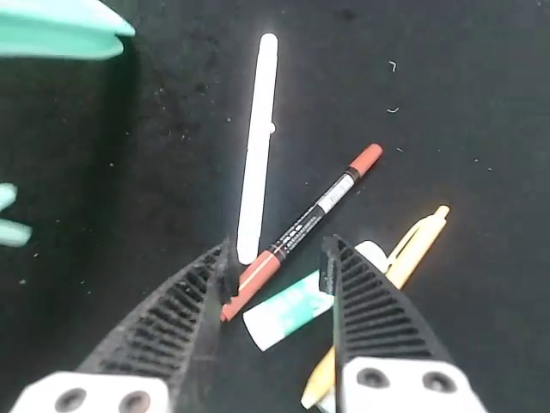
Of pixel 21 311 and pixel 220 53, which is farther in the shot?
pixel 220 53

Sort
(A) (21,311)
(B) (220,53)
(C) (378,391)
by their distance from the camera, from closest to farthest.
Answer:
(C) (378,391) → (A) (21,311) → (B) (220,53)

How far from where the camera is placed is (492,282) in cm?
24.4

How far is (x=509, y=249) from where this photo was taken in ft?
0.830

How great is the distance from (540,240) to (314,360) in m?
0.175

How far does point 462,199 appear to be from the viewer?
0.835 ft

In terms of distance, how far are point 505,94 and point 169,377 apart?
30.3cm

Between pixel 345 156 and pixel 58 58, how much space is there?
17.3 cm

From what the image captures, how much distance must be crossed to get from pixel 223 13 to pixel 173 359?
0.224 metres

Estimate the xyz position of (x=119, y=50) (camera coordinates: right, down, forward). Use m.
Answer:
(-0.086, -0.086, 0.223)

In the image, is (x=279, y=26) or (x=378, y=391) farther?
(x=279, y=26)

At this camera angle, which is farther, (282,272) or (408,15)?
(408,15)

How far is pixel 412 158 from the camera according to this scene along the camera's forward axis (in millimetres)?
253

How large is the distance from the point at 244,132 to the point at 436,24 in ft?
0.570

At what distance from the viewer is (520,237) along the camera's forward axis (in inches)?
10.13

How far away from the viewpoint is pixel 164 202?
0.208 meters

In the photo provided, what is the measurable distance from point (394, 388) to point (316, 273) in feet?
0.430

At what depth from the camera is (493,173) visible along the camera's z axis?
26.5 cm

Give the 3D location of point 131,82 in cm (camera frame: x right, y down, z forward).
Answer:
(-7.9, -6.7, 22.1)

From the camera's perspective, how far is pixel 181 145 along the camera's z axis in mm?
218

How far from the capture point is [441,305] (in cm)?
23.1

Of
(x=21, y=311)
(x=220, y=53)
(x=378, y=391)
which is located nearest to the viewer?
(x=378, y=391)

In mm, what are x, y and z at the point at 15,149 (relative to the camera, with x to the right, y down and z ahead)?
(-129, -26, 199)
